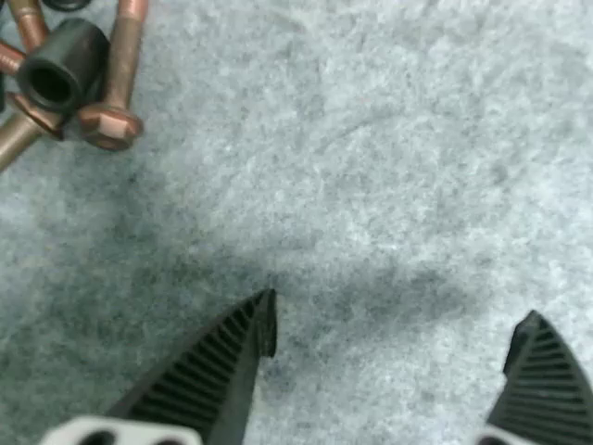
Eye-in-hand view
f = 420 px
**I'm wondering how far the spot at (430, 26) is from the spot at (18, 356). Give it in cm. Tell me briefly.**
About 17.6 centimetres apart.

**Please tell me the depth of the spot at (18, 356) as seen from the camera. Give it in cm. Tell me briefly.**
13.1 centimetres or so.

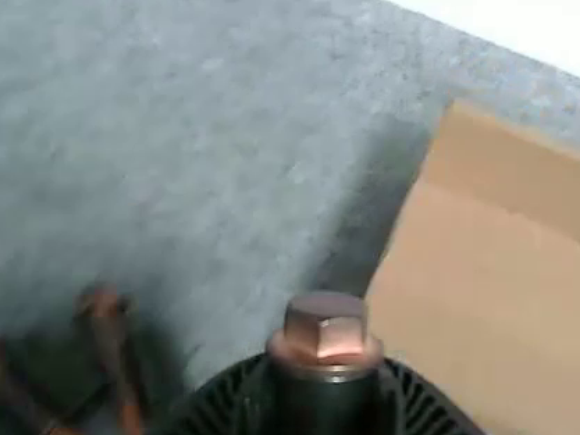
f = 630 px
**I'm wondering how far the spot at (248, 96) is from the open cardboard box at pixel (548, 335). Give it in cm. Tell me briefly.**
About 19.6 centimetres apart.

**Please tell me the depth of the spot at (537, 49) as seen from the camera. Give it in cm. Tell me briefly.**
39.1 centimetres or so.

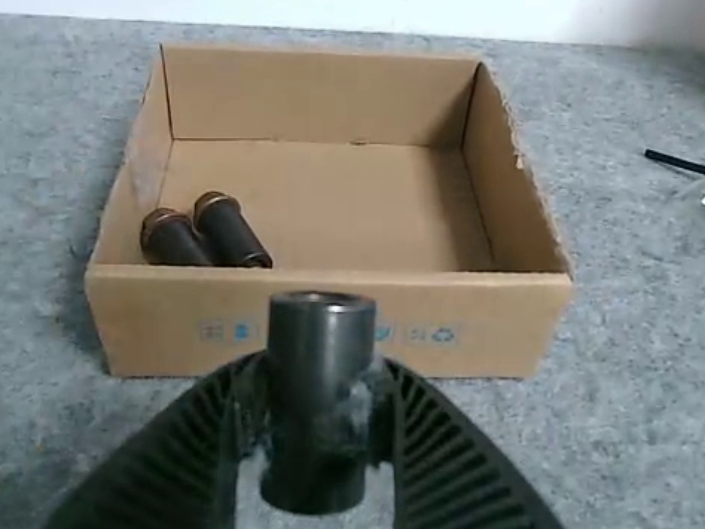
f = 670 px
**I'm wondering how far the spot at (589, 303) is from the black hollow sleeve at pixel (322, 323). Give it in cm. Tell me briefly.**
About 19.3 centimetres apart.

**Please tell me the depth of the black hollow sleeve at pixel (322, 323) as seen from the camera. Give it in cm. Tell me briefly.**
11.5 centimetres or so.

